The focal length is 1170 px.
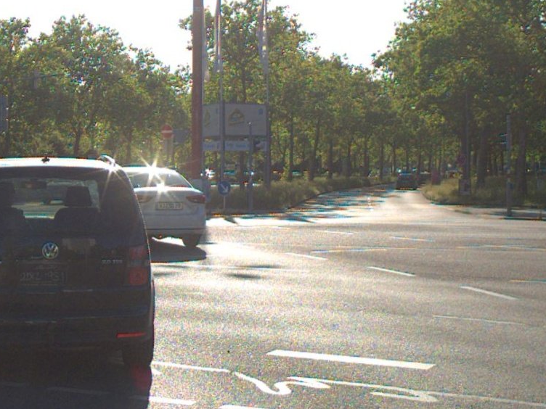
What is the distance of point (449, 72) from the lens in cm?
6407

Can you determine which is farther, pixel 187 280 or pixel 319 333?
pixel 187 280

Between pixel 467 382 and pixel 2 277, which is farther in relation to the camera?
pixel 467 382

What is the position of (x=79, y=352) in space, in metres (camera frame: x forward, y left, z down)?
(8.37, 1.39, 1.01)

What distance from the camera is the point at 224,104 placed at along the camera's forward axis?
61165 millimetres

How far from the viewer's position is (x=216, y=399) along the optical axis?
27.0 feet

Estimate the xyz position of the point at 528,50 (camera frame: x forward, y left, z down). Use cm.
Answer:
(5703, -1217, -705)

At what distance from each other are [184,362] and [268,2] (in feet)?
175

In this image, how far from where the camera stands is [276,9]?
62140 mm

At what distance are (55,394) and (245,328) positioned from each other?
3.67 m

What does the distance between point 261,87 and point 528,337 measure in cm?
5092

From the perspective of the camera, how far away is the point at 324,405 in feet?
26.3

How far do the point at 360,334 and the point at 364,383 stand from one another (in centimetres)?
225

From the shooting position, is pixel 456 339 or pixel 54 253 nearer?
pixel 54 253

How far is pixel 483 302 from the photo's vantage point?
1370 cm

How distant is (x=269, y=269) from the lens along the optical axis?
1773 cm

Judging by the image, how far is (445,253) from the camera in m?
20.8

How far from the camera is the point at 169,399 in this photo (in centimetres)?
800

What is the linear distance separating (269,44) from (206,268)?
40.1m

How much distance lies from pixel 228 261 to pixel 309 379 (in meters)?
10.3

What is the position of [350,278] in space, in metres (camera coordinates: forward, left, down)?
(16.49, -1.07, 0.97)

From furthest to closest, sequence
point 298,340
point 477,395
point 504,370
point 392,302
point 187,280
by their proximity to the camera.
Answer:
1. point 187,280
2. point 392,302
3. point 298,340
4. point 504,370
5. point 477,395

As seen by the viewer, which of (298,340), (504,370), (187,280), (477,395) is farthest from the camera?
(187,280)
